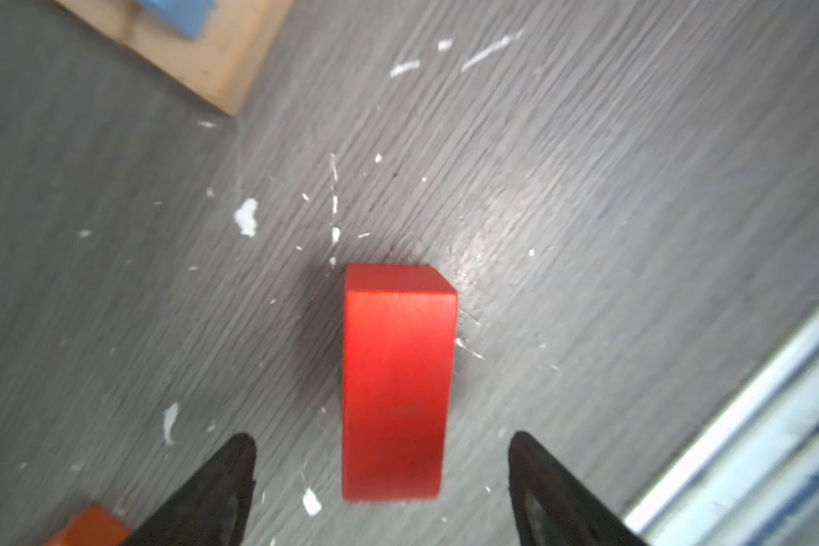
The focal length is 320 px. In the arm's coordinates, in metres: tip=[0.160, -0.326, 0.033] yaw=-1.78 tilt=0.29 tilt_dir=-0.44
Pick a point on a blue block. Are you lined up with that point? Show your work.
Blue block: at (191, 22)
Going straight down, the gripper lands at: (375, 454)
Gap right in the image: about -0.042 m
Gap up in the image: about 0.107 m
Image right, in the arm's axes = (cos(yaw), sin(yaw)) = (cos(-1.78), sin(-1.78)) = (-0.208, -0.978)
Image up, in the arm's axes = (-sin(yaw), cos(yaw)) = (0.978, -0.208)
Move = gap right * image right + gap up * image up = -0.042 * (-0.208, -0.978) + 0.107 * (0.978, -0.208) = (0.113, 0.019) m
Target = tip + move = (0.160, -0.326) + (0.113, 0.019) = (0.273, -0.307) m
Length of the move = sqrt(0.113^2 + 0.019^2) = 0.115 m
Lined up (within 0.02 m)? 0.115 >= 0.02, so no
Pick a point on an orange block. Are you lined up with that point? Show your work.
Orange block: at (93, 536)
Going straight down, the gripper lands at: (375, 454)
Gap right in the image: about -0.098 m
Gap up in the image: about -0.038 m
Image right, in the arm's axes = (cos(yaw), sin(yaw)) = (cos(-1.78), sin(-1.78)) = (-0.208, -0.978)
Image up, in the arm's axes = (-sin(yaw), cos(yaw)) = (0.978, -0.208)
Move = gap right * image right + gap up * image up = -0.098 * (-0.208, -0.978) + (-0.038) * (0.978, -0.208) = (-0.017, 0.104) m
Target = tip + move = (0.160, -0.326) + (-0.017, 0.104) = (0.143, -0.222) m
Length of the move = sqrt((-0.017)^2 + 0.104^2) = 0.105 m
Lined up (within 0.02 m)? 0.105 >= 0.02, so no
